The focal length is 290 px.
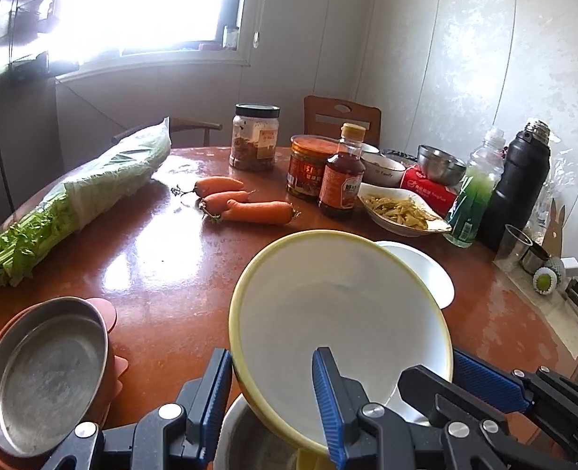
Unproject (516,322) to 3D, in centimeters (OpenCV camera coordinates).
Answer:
(34.5, 11.2, 32.1)

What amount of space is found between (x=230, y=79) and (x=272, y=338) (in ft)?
4.562

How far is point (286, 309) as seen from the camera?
0.463ft

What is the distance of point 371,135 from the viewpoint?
1.371 metres

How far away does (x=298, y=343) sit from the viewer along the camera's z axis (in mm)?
137

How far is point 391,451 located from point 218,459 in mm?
112

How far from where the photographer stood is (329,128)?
1302 millimetres

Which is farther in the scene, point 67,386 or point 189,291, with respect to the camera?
point 189,291

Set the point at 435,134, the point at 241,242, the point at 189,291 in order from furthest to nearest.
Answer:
the point at 435,134 > the point at 241,242 > the point at 189,291

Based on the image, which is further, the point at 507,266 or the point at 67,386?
the point at 507,266

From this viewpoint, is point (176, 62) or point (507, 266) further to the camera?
point (176, 62)

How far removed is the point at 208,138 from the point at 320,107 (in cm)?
53.7

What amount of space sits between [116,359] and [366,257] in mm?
181

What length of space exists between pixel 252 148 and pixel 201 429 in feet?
1.864

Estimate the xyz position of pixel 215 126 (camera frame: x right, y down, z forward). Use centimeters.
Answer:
(-32.3, -50.4, 122.3)

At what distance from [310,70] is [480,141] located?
90.2 cm

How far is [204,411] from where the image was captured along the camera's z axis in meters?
0.070

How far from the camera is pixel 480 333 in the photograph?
11.44 inches

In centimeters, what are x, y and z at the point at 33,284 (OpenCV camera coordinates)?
(-30.0, 4.4, 23.8)

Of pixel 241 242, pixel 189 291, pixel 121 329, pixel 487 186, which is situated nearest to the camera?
pixel 121 329

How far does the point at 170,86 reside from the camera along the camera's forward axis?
1.135 m

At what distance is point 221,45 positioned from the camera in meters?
1.154

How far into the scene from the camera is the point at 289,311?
142 millimetres
